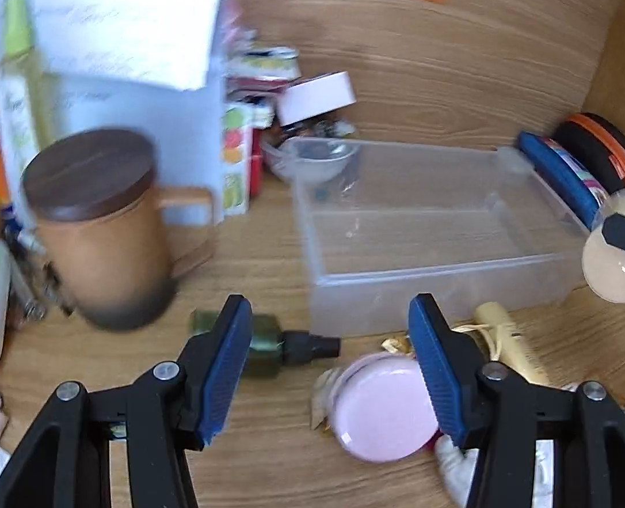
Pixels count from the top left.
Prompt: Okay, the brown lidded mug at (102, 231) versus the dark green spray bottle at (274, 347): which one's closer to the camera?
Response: The brown lidded mug

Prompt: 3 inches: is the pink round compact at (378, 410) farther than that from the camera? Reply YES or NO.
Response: YES

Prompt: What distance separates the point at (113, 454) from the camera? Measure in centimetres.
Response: 16.3 centimetres

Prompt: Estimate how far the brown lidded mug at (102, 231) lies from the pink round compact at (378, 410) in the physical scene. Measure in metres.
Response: 0.168 metres

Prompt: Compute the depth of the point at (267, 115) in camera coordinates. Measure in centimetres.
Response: 27.9 centimetres

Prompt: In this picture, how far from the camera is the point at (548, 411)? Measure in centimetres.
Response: 6.3 centimetres

